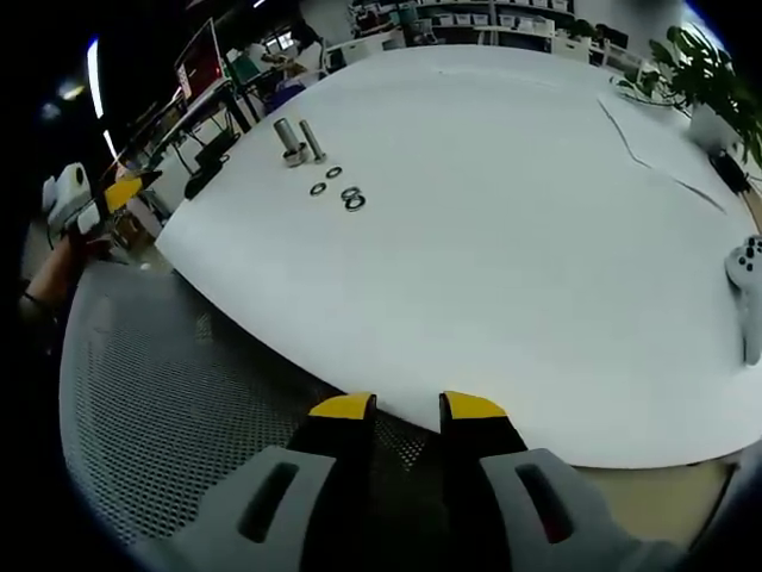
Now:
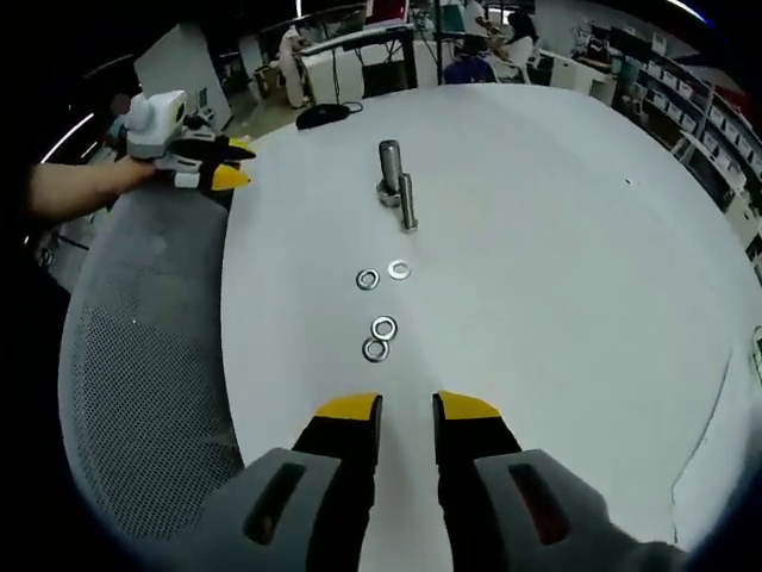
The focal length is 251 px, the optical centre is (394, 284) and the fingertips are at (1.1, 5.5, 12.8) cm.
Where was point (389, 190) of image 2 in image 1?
[294, 151]
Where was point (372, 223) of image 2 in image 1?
[294, 182]
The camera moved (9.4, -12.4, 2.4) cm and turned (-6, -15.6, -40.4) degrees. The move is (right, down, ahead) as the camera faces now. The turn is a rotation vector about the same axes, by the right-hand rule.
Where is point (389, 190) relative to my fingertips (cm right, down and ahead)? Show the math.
Same point in image 1: (294, 151)
Lens distortion: large, but it has little effect on this depth
Corrected for the turn = (294, 151) rotated by (6, 15.6, 40.4) degrees = (480, 107)
Parallax in x = 480 - 389 = 91 px
Pixels from centre = 480 - 394 = 86 px
Depth = (focal length * move right - pixels from centre * move ahead) / parallax = (251 * 9.4 - 86 * 2.4) / 91 = (2359.4 - 206.4) / 91 = 2153 / 91 = 23.7 cm
Right of the camera ≈ -0.5 cm
Down from the camera ≈ -9.3 cm
From the fingertips = (right, down, depth) - fingertips = (-0.5, -9.3, 23.7) - (1.1, 5.5, 12.8) = (-1.6, -14.8, 10.9) cm
Would the fingertips close on that exact spot? no
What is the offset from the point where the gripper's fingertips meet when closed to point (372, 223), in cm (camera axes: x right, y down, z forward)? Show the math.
Same point in image 1: (294, 182)
Lens distortion: too large to triangulate
Depth by eye ≈ 24.4 cm
Right of the camera ≈ -2.3 cm
Down from the camera ≈ -6.1 cm
From the fingertips = (right, down, depth) - fingertips = (-2.3, -6.1, 24.4) - (1.1, 5.5, 12.8) = (-3.4, -11.6, 11.6) cm
Would the fingertips close on that exact spot? no
